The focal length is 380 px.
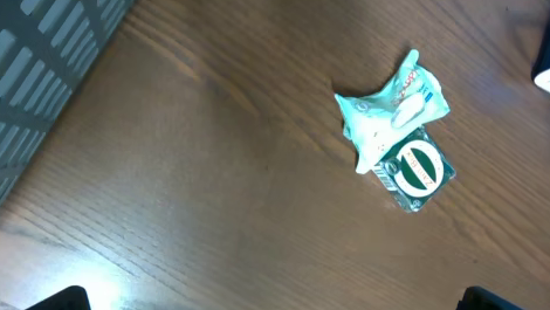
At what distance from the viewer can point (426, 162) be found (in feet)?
1.246

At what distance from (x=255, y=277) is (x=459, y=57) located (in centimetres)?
32.2

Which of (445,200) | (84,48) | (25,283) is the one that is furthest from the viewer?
(445,200)

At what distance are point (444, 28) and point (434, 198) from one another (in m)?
0.185

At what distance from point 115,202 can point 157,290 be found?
3.42 inches

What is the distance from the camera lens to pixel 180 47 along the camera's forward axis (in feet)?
1.148

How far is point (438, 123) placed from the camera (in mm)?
413

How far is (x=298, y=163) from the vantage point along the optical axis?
372 millimetres

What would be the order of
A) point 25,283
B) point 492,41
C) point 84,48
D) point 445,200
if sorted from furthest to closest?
point 492,41 → point 445,200 → point 25,283 → point 84,48

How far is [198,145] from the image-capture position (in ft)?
1.145

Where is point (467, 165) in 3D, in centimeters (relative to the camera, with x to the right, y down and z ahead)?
(21.2, 1.2, 42.0)

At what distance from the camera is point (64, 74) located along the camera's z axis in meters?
0.272

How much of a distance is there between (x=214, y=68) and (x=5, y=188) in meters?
0.197

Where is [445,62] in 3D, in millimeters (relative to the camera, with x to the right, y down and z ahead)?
(185, -100, 419)

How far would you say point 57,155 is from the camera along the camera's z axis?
1.048 feet

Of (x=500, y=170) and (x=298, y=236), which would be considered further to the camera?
(x=500, y=170)

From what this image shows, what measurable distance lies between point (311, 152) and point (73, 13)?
23.1 centimetres

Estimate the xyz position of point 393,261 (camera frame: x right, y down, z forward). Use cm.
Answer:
(12.4, 11.1, 39.2)

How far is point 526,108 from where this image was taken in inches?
17.48

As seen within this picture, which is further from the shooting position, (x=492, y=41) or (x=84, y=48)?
(x=492, y=41)

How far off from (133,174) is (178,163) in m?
0.040

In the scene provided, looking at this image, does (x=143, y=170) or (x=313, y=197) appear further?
(x=313, y=197)

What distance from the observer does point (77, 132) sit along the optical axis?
324mm
